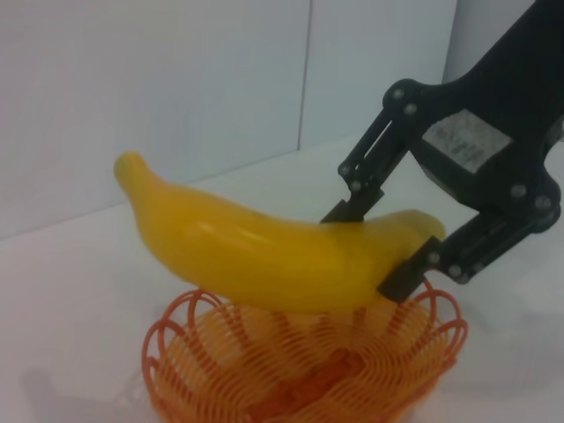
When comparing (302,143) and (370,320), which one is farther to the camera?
(302,143)

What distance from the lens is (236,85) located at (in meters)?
0.54

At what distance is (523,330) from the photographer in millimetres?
358

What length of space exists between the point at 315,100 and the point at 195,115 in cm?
18.4

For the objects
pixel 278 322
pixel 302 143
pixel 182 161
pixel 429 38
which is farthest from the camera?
pixel 429 38

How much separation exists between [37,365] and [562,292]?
0.36 metres

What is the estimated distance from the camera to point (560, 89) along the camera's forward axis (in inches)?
6.94

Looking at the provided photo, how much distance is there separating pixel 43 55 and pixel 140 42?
3.21 inches

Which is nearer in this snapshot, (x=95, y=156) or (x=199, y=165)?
(x=95, y=156)

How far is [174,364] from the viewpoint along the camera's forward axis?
265 millimetres

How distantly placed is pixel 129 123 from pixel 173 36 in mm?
84

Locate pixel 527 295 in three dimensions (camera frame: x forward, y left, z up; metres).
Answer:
(0.396, -0.184, -0.060)

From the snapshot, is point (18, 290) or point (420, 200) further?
point (420, 200)

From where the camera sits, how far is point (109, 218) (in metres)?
0.47

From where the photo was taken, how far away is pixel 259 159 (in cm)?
60.5

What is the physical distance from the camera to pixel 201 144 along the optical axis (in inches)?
20.85

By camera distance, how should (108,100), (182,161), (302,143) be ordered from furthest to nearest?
(302,143), (182,161), (108,100)

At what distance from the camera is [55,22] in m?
0.38

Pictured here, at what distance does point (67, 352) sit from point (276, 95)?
0.36 metres

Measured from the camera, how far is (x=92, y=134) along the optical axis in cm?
43.8

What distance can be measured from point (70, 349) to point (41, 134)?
0.17 metres

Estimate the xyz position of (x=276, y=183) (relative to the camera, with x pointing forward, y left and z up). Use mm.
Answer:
(558, 0, 32)

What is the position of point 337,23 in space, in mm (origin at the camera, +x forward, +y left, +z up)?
(621, -70, 220)
